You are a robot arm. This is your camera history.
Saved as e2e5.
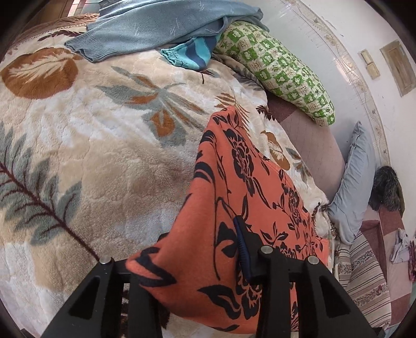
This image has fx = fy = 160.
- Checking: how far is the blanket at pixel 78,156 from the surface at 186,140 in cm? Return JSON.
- {"value_cm": 12.2}
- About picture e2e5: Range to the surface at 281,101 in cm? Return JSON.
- {"value_cm": 49.5}
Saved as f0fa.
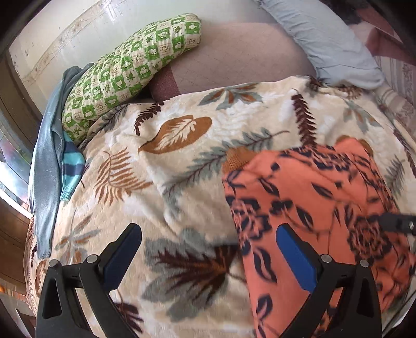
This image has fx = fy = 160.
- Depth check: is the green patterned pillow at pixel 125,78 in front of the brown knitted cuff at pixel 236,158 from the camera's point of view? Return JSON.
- {"value": false}
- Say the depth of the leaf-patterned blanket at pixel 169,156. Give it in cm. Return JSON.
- {"value_cm": 29.2}
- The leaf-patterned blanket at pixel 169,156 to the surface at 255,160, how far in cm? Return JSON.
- {"value_cm": 17.1}
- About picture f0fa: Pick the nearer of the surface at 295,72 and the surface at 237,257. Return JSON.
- {"value": "surface at 237,257"}
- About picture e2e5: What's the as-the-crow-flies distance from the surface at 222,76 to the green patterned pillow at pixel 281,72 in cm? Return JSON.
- {"value_cm": 19.6}
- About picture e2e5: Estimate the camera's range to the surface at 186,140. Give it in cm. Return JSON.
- {"value_cm": 18.4}
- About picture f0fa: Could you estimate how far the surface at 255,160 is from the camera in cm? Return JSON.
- {"value_cm": 18.0}
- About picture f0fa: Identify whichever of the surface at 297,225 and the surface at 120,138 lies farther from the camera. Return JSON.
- {"value": "surface at 120,138"}
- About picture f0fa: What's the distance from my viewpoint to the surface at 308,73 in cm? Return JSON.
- {"value_cm": 36.8}
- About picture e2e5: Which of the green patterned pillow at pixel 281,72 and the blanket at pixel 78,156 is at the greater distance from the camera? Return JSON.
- {"value": "green patterned pillow"}
